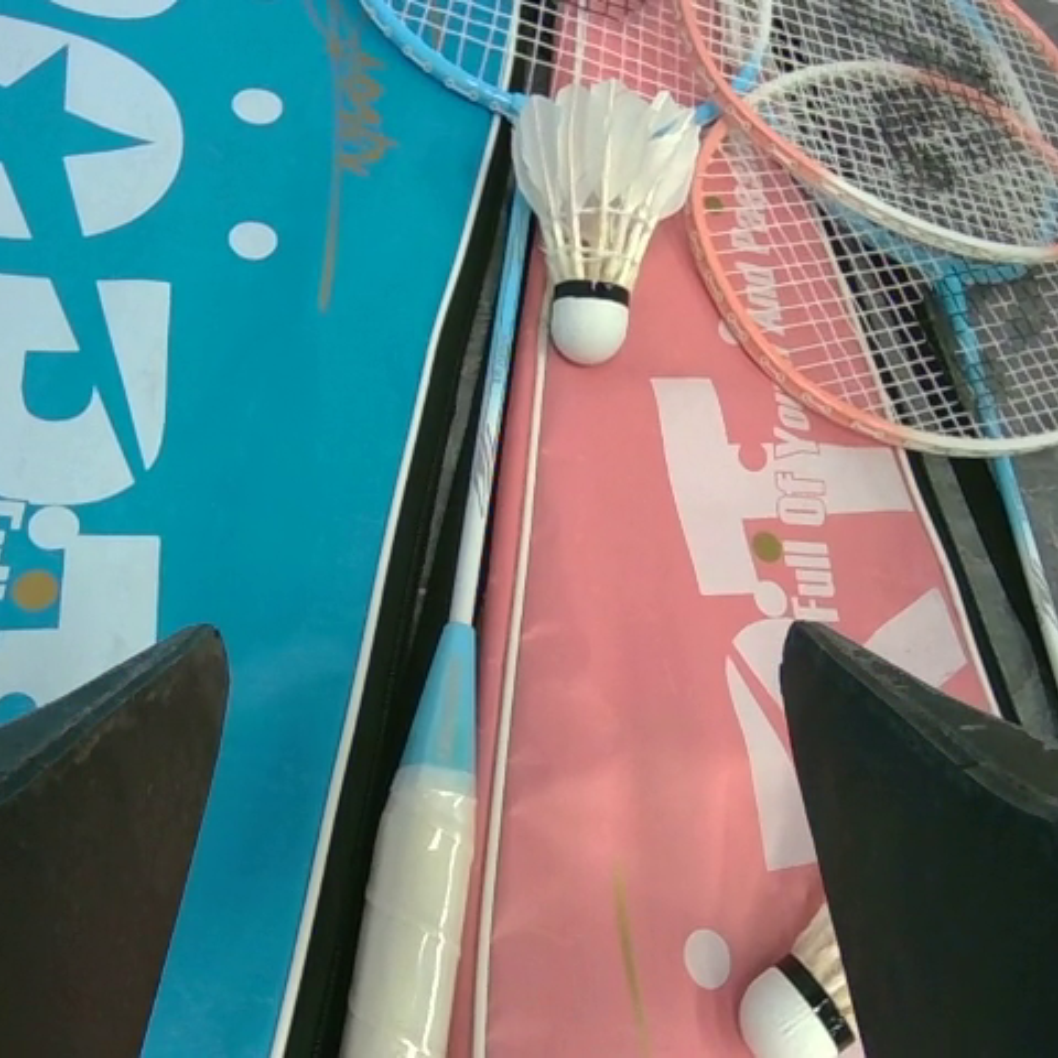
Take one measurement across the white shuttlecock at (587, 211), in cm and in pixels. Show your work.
Physical size ≈ 8.5 cm
Opposite edges: (555, 343), (620, 82)
Size in pixels = √((620 - 555)² + (343 - 82)²) = 269 px
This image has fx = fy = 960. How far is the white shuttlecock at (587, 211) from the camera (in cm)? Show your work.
Distance = focal length · physical size / size in pixels = 960 · 8.5 / 269 = 30.3 cm
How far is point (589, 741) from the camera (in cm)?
28.3
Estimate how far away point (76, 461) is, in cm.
27.3
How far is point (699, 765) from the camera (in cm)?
29.0
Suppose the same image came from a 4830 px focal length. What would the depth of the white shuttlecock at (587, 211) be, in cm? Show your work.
Distance = focal length · physical size / size in pixels = 4830 · 8.5 / 269 = 152.6 cm
